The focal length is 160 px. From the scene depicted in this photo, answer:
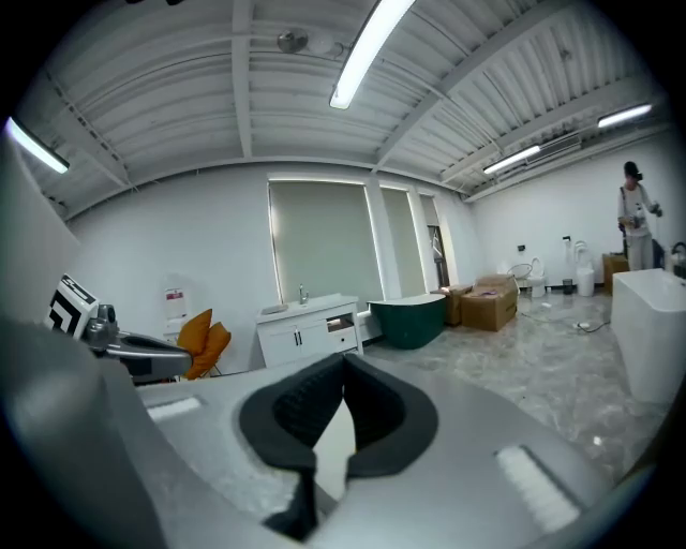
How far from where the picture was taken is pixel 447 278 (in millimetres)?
3227

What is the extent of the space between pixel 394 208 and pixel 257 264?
235.4cm

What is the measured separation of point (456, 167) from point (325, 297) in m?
3.36

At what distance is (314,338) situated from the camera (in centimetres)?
143.7

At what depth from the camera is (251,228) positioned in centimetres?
170.9

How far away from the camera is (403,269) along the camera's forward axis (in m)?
2.65

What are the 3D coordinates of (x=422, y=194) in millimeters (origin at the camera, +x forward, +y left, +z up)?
(3072, -1682, 1763)

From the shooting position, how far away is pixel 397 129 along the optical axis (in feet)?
5.31

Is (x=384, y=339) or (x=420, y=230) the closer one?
(x=384, y=339)

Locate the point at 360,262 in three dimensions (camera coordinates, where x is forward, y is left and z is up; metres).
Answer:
(2.319, -0.242, 0.217)

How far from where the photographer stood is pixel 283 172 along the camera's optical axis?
187.5cm

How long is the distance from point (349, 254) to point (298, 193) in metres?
1.10

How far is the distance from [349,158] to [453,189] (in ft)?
8.67

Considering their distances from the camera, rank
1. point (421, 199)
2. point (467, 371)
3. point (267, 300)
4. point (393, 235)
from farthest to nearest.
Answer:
point (421, 199), point (393, 235), point (267, 300), point (467, 371)

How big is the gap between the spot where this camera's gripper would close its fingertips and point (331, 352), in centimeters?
153.5

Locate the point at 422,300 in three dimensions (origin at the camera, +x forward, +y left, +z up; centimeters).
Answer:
(200.2, -103.0, -30.4)

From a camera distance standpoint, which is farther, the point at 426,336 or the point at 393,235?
the point at 393,235

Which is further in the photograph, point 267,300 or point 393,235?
point 393,235

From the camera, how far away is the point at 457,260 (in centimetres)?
304.2

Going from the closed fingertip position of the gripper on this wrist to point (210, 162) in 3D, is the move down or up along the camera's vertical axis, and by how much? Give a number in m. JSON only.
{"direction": "up", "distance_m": 1.412}

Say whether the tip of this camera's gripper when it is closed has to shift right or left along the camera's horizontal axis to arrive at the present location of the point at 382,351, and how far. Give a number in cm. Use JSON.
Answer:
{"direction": "right", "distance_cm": 48.4}

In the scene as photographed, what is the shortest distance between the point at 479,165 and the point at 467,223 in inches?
55.82

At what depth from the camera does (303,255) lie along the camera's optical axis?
2020 mm

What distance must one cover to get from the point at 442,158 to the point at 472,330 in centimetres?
287.8

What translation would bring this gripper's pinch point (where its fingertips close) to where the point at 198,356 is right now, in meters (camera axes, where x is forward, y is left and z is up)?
(0.796, 1.063, -0.532)

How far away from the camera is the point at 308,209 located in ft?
6.81

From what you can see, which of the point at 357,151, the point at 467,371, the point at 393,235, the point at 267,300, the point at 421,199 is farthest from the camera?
the point at 421,199
